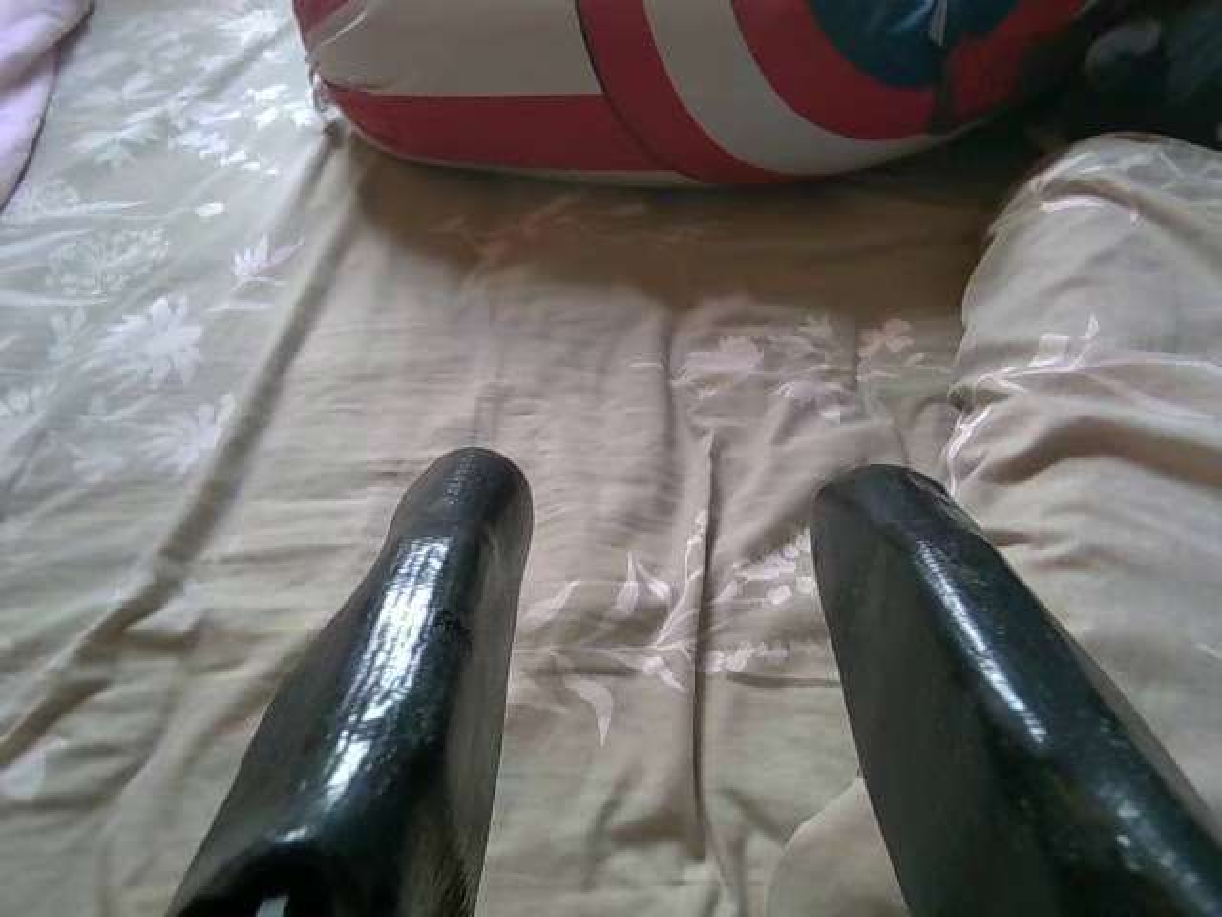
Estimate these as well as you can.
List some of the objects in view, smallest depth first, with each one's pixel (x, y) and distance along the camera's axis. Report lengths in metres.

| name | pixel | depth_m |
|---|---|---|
| dark blue fabric item | [1156, 73] | 0.520 |
| red striped pillow | [606, 90] | 0.544 |

